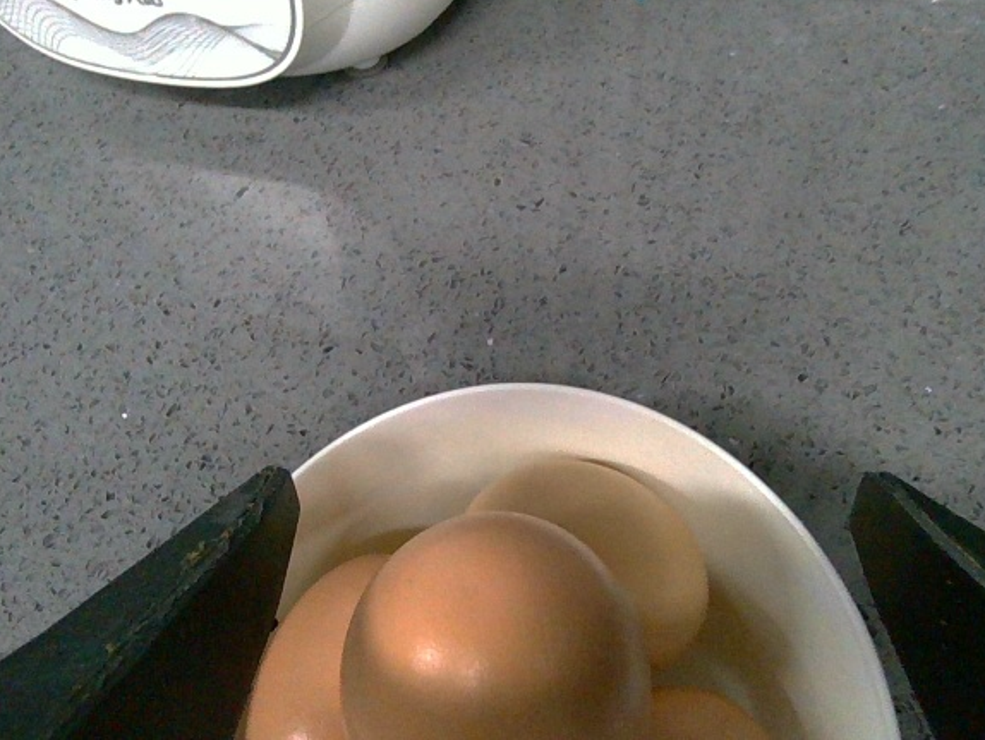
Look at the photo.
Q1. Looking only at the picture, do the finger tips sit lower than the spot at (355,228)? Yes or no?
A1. yes

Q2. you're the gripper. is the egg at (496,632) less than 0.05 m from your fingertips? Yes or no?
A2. yes

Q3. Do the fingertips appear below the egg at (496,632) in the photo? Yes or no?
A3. no

